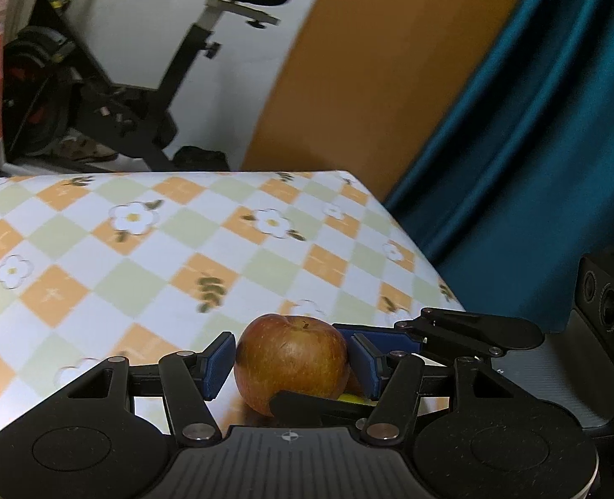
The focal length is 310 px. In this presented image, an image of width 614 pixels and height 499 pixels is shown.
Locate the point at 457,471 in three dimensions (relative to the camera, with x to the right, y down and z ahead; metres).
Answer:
(0.029, 0.040, 0.042)

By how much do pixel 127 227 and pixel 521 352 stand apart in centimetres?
35.8

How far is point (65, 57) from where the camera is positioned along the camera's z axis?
57.7 cm

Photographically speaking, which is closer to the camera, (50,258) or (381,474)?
(381,474)

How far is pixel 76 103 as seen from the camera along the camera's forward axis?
0.716m

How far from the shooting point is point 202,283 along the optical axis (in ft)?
0.976

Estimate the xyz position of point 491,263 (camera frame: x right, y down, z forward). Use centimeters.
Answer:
(31.5, 2.0, 46.8)

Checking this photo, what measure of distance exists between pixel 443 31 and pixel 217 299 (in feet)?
1.801

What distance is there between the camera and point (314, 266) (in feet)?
1.260

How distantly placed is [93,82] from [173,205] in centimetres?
58.2

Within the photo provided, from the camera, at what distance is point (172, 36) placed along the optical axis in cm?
82.7

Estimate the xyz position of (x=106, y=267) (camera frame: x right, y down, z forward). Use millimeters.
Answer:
(-193, 15, 257)

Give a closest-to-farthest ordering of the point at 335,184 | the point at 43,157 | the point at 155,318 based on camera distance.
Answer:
the point at 155,318 < the point at 335,184 < the point at 43,157

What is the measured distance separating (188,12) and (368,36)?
0.753 metres

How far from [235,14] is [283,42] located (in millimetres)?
193

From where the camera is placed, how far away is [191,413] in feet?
0.203

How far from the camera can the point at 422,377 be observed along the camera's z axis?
3.66 inches

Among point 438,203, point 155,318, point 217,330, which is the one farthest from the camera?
point 438,203

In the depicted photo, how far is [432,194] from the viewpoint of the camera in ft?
2.079

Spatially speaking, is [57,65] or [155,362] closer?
[155,362]

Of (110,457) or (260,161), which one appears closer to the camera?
(110,457)

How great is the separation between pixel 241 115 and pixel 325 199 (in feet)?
2.514

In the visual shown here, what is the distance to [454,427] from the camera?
0.181 ft
